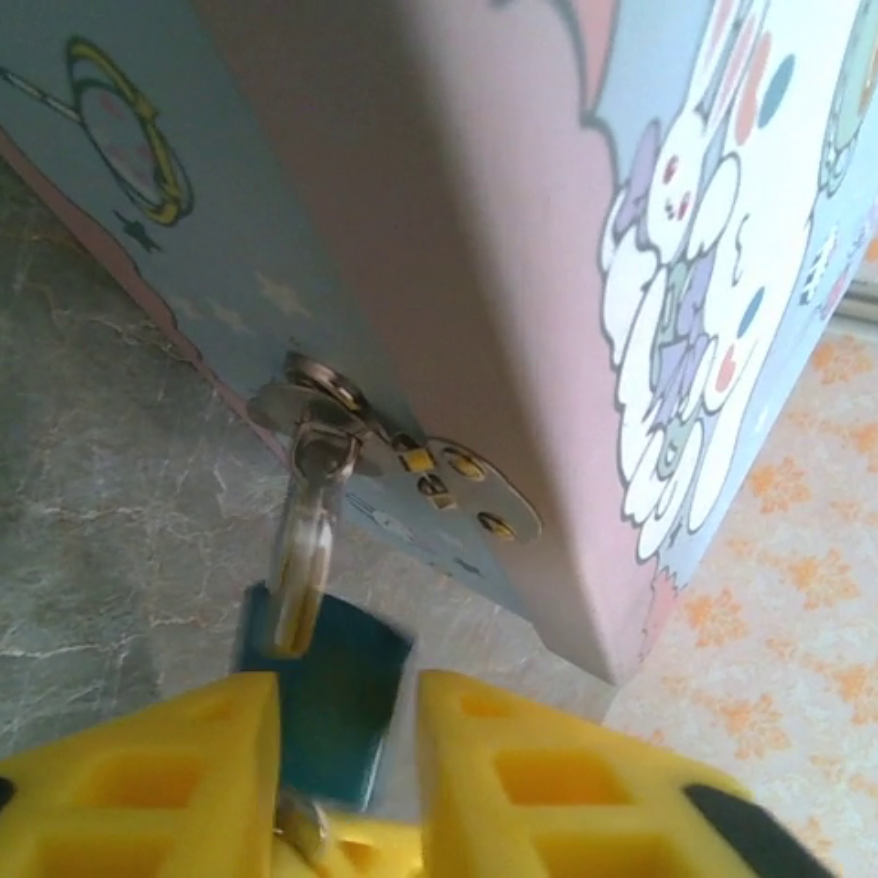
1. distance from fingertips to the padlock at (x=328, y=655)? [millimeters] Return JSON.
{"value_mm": 7}
